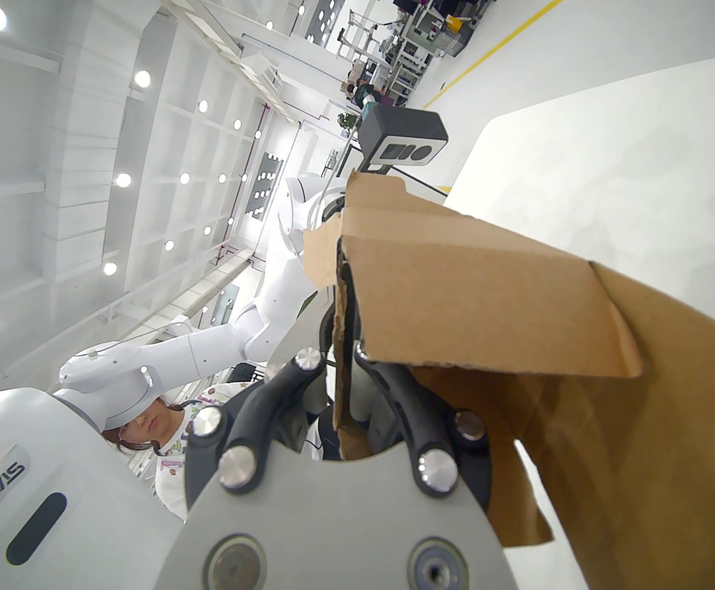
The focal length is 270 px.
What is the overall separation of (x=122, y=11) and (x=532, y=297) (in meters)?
5.435

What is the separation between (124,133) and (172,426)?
5.029 m

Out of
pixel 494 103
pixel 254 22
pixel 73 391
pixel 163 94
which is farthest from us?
pixel 254 22

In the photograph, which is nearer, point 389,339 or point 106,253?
point 389,339

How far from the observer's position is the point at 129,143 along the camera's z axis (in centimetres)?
402.4

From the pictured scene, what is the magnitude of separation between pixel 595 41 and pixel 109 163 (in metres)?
5.566

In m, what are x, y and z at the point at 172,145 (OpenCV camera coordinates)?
(-3.260, -2.588, 4.828)

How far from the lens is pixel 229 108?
5776 mm

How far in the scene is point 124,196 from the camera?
4331 millimetres

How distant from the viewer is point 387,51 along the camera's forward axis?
3.905m

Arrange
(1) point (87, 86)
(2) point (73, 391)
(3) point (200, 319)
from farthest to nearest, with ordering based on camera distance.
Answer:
1. (3) point (200, 319)
2. (1) point (87, 86)
3. (2) point (73, 391)

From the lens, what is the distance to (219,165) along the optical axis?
6.245m

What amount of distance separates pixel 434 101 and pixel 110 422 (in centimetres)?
377.3

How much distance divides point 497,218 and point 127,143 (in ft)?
18.304

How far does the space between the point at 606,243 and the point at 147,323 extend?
7167 mm

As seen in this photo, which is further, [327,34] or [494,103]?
[327,34]

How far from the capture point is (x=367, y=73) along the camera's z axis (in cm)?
443.5

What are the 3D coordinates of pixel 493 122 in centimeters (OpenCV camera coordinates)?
(28.3, -30.9, 48.7)

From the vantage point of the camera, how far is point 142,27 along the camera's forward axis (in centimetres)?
333.8

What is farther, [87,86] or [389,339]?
[87,86]

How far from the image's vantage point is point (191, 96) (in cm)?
469.7

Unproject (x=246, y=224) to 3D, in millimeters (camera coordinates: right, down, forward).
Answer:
(-2680, -1559, 7059)

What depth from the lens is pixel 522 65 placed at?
147.8 centimetres
